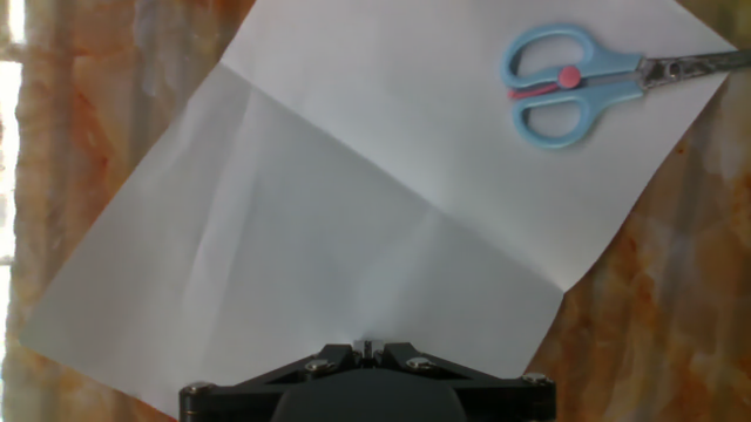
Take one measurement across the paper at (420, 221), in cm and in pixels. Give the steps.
Physical span ≈ 21.2 cm
Opposite edges: (209, 77), (554, 314)
Span in pixels = √((554 − 209)² + (314 − 77)²) = 419 px
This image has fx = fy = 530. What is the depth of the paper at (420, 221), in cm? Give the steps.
Depth = focal length × physical span ÷ span in pixels = 530 × 21.2 ÷ 419 = 26.8 cm
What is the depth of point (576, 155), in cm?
26.5
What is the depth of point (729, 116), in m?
0.263
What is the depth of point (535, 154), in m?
0.264
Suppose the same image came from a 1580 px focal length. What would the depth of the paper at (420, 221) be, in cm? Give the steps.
Depth = focal length × physical span ÷ span in pixels = 1580 × 21.2 ÷ 419 = 79.9 cm
